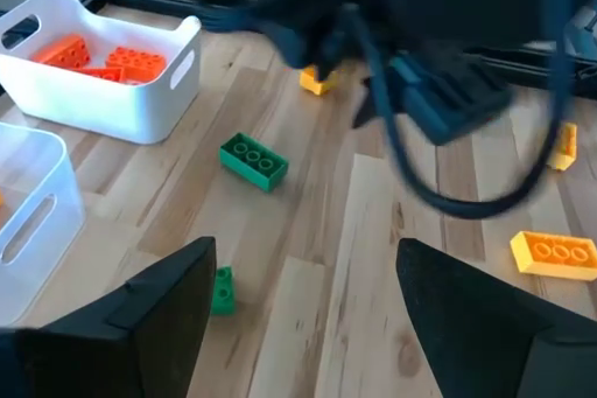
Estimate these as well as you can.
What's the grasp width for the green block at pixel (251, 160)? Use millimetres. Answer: Approximately 36mm
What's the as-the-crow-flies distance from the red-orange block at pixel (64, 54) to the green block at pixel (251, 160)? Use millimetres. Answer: Approximately 264mm
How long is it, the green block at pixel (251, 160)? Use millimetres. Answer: Approximately 68mm
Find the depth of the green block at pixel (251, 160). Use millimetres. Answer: Approximately 364mm
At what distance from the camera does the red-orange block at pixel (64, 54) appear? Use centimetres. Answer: Approximately 43.2cm
